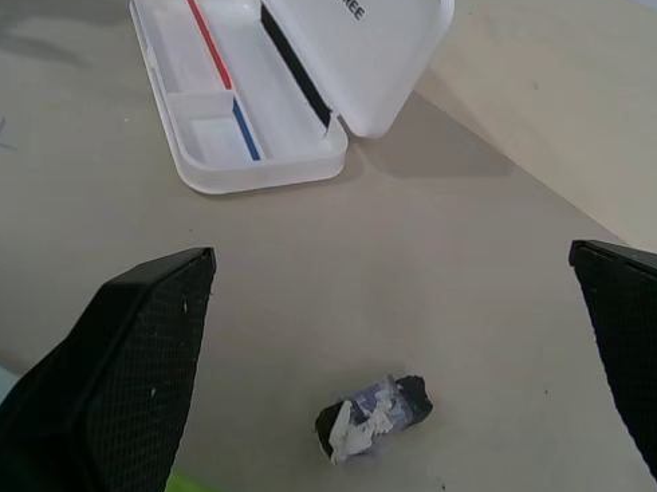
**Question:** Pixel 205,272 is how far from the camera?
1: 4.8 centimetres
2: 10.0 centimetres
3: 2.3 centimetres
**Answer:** 2

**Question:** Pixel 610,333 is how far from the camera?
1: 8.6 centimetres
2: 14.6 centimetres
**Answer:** 1

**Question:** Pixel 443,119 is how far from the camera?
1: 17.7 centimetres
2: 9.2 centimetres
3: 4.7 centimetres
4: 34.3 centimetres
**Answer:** 4

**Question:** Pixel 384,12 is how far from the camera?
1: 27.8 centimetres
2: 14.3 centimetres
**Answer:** 1

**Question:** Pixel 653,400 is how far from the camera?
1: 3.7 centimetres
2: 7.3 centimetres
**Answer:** 2

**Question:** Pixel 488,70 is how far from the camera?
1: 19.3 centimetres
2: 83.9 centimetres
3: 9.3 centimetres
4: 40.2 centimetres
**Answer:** 4

